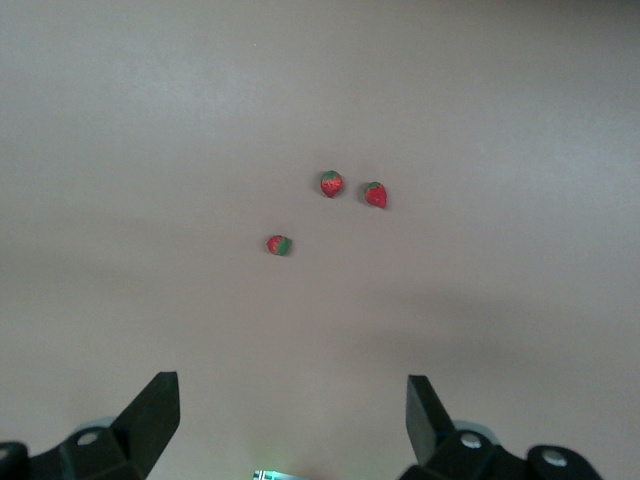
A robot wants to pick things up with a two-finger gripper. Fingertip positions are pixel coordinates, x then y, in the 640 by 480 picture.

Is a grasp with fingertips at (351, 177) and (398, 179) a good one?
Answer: No

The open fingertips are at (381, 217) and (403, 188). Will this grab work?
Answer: No

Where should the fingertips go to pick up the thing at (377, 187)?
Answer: [[366, 209], [384, 177]]

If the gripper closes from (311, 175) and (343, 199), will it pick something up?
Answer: Yes

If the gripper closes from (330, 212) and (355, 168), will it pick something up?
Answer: No

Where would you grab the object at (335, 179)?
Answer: [[314, 185], [347, 180]]

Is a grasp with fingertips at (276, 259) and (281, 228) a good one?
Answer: Yes

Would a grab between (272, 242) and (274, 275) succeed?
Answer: No

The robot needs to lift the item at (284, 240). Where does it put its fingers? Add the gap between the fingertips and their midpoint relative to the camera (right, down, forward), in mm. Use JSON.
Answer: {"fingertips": [[276, 258], [282, 228]], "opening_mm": 48, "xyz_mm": [-66, 4, 592]}

